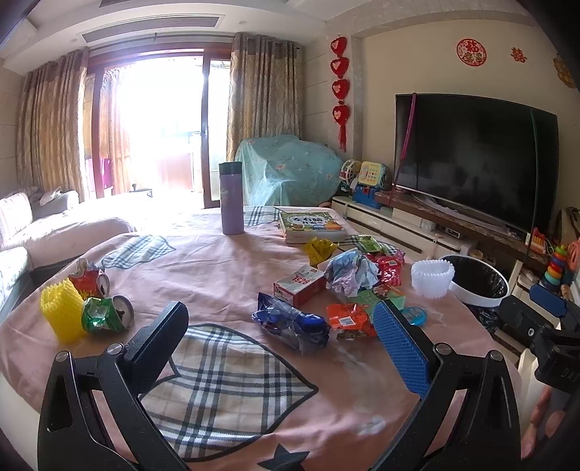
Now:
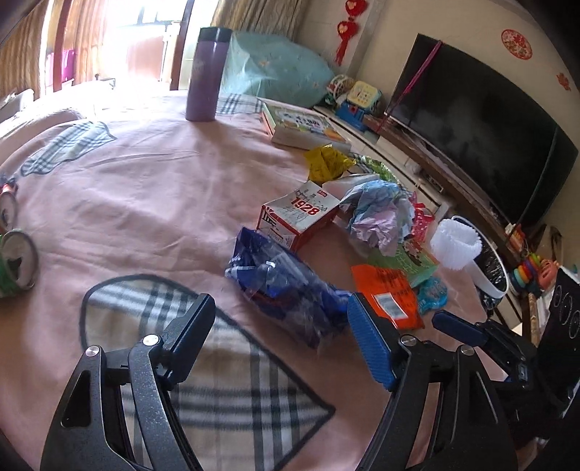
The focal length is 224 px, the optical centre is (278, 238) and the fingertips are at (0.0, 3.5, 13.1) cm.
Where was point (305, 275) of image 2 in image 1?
[289, 309]
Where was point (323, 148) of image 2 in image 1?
[312, 241]
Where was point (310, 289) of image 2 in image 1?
[291, 315]
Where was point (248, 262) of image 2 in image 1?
[262, 309]
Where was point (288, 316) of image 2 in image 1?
[282, 332]
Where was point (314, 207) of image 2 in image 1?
[307, 279]
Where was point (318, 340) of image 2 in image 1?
[298, 343]
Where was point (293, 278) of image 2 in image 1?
[282, 311]
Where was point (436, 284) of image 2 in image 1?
[411, 311]
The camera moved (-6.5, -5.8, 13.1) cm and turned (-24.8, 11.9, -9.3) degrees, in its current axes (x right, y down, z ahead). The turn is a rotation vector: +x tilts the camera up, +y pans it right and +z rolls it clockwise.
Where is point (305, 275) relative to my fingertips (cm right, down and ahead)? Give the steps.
In image 1: (289, 309)
Lens distortion: small
Without the rotation = (289, 309) rotated by (24.8, -11.9, 9.3) degrees = (239, 207)
Shift in y = 207 - 275 = -68 px
Pixels from centre = 207 - 238 = -31 px
Depth = (focal length × move down - pixels from centre × move ahead) / shift = (224 × (-5.8) - (-31) × 13.1) / (-68) = (-1299.2 - (-406.1)) / (-68) = -893.1 / (-68) = 13.1 cm
Right of the camera = (x - centre x) × depth / focal length = (305 - 278) × 13.1 / 224 = 1.6 cm
Down from the camera = (y - centre y) × depth / focal length = (275 - 238) × 13.1 / 224 = 2.2 cm
Offset = (right, down, depth) - fingertips = (1.6, 2.2, 13.1) - (0.0, 3.5, 13.1) = (1.6, -1.3, 0.0) cm
Would closing now pinch that exact spot? maybe
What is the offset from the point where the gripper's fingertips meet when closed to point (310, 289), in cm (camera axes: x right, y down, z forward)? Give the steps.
In image 1: (291, 315)
Lens distortion: small
Without the rotation = (291, 315) rotated by (24.8, -11.9, 9.3) degrees = (240, 213)
Shift in y = 213 - 289 = -76 px
Pixels from centre = 213 - 238 = -25 px
Depth = (focal length × move down - pixels from centre × move ahead) / shift = (224 × (-5.8) - (-25) × 13.1) / (-76) = (-1299.2 - (-327.5)) / (-76) = -971.7 / (-76) = 12.8 cm
Right of the camera = (x - centre x) × depth / focal length = (310 - 278) × 12.8 / 224 = 1.8 cm
Down from the camera = (y - centre y) × depth / focal length = (289 - 238) × 12.8 / 224 = 2.9 cm
Offset = (right, down, depth) - fingertips = (1.8, 2.9, 12.8) - (0.0, 3.5, 13.1) = (1.8, -0.6, -0.3) cm
Would closing now pinch that exact spot? yes
